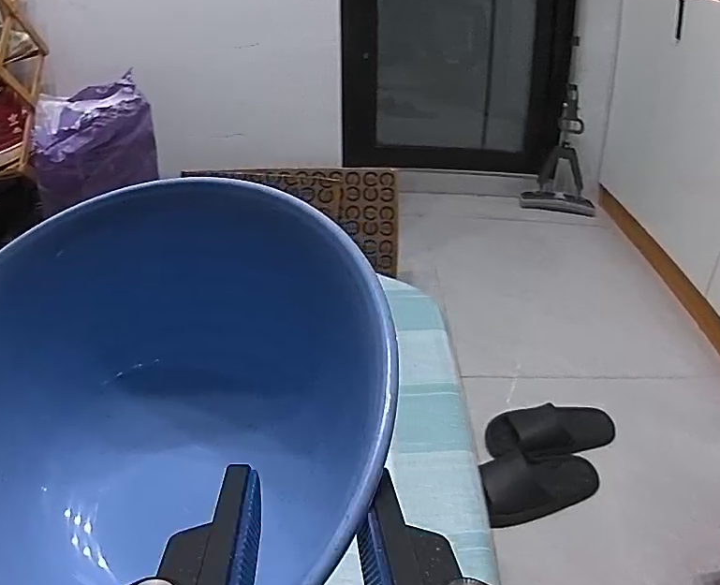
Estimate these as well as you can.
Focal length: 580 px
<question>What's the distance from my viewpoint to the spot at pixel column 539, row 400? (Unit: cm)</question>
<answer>Around 111.6 cm.</answer>
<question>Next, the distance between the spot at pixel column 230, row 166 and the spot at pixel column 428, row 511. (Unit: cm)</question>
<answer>approx 106.8 cm</answer>
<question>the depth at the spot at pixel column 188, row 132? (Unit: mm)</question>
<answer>Approximately 1219 mm.</answer>
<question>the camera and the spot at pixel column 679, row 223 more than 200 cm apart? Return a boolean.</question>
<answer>false</answer>
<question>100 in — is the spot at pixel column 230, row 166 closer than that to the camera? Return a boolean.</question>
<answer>true</answer>
